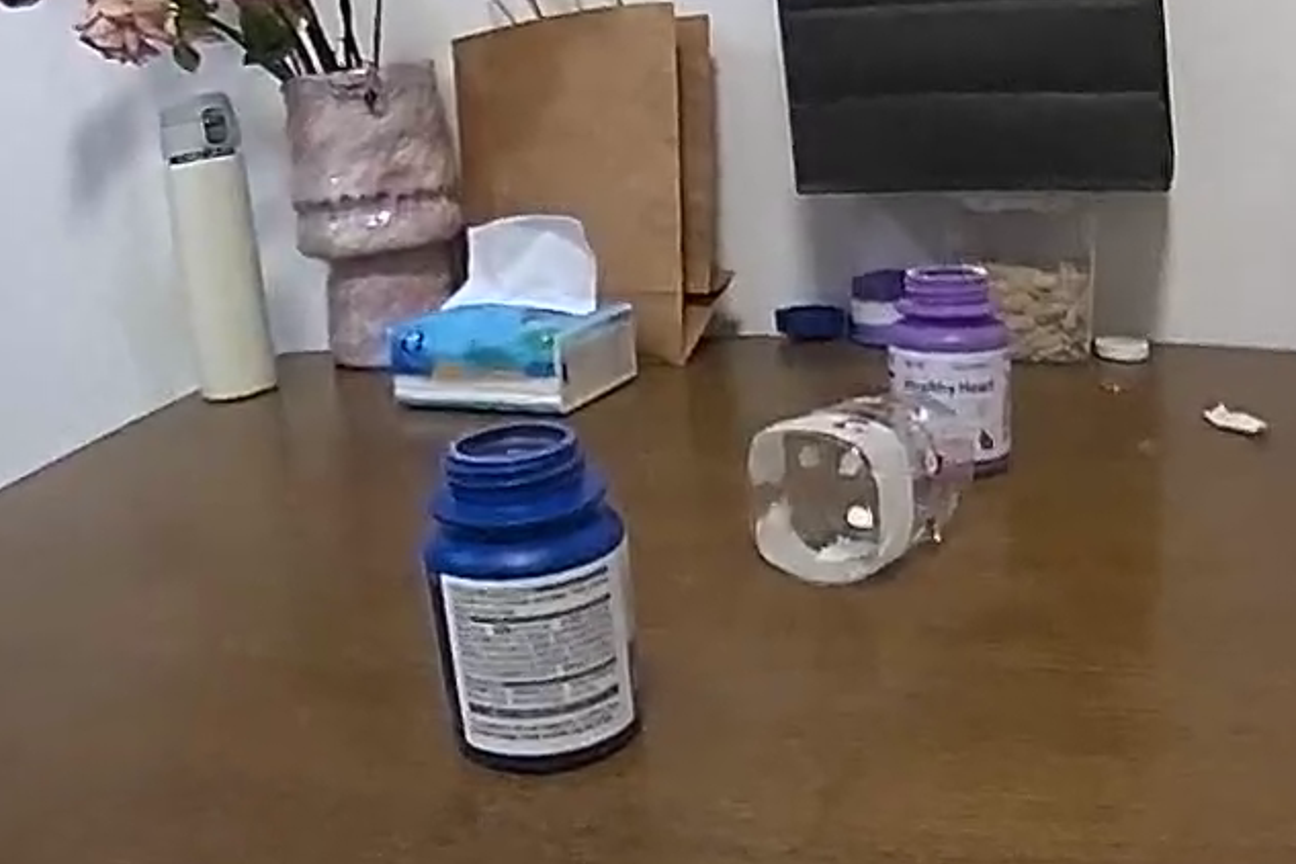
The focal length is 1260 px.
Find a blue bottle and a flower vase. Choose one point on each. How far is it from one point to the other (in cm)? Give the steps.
Blue bottle: pixel (529, 545), depth ≈ 36.1 cm
Flower vase: pixel (369, 148), depth ≈ 87.9 cm
Gap in the image plane ≈ 35.0 cm
Depth gap = 87.9 - 36.1 = 51.8 cm
Straight-line distance = √(gap in the image plane² + depth gap²) = √(35.0² + 51.8²) = 62.5 cm
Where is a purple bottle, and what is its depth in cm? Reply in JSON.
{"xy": [951, 351], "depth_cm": 56.3}
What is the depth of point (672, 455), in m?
0.666
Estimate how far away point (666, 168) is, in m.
0.831
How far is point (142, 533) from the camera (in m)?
0.648
